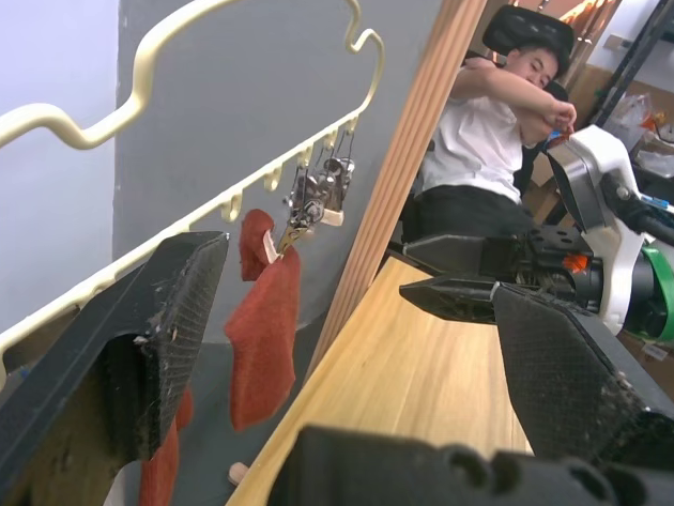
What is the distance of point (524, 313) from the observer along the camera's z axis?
9.6 cm

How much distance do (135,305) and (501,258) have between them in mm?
235

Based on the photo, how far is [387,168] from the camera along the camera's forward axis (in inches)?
21.30

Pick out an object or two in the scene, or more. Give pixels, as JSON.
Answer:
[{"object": "seated person", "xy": [489, 134]}]

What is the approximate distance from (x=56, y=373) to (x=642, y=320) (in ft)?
0.871

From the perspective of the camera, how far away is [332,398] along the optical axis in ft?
1.494

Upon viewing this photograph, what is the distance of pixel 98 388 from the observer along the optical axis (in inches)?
2.35

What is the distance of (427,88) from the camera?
480mm

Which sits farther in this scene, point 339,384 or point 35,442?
point 339,384

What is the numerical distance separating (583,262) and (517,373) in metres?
0.160

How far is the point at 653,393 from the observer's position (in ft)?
0.215

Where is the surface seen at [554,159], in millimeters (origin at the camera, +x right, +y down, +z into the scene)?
(111, -47, 213)

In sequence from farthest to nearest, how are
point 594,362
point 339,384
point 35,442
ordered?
1. point 339,384
2. point 594,362
3. point 35,442

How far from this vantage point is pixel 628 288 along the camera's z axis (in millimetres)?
217

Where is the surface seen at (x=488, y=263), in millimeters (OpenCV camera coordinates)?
(96, 7, 267)

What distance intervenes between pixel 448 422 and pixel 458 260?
9.64 inches

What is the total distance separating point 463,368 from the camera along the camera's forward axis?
0.519 metres

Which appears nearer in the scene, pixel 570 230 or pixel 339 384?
pixel 570 230
